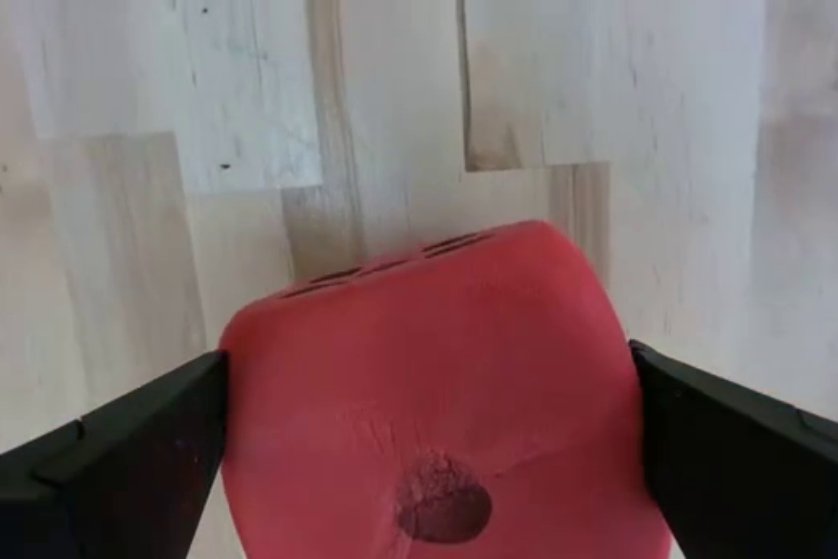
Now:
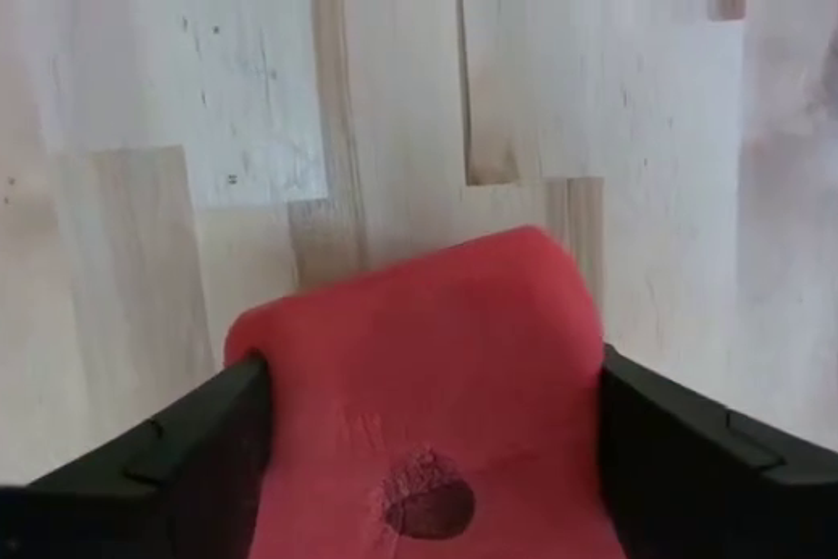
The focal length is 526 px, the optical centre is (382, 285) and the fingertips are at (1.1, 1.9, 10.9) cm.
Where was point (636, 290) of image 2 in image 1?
[643, 275]
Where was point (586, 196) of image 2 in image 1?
[592, 181]
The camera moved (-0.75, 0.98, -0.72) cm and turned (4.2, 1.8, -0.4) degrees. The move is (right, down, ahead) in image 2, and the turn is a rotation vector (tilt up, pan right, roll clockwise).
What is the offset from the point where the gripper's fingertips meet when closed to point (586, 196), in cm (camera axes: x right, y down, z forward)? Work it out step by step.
Match in image 1: (592, 181)
Lens distortion: small
Without the rotation = (592, 181) rotated by (-4.2, -1.8, 0.4) degrees = (571, 223)
Disparity in y = 223 - 196 = 27 px
Pixels from centre = 223 - 285 = -62 px
Depth = (focal length * move down - pixels from centre * move ahead) / disparity = (526 * 0.98 - (-62) * (-0.72)) / 27 = (515.48 - 44.64) / 27 = 470.84 / 27 = 17.4 cm
Right of the camera = (x - centre x) * depth / focal length = (586 - 382) * 17.4 / 526 = 6.7 cm
Down from the camera = (y - centre y) * depth / focal length = (196 - 285) * 17.4 / 526 = -2.9 cm
From the fingertips = (right, down, depth) - fingertips = (6.7, -2.9, 17.4) - (1.1, 1.9, 10.9) = (5.6, -4.8, 6.5) cm
Between the fingers? no
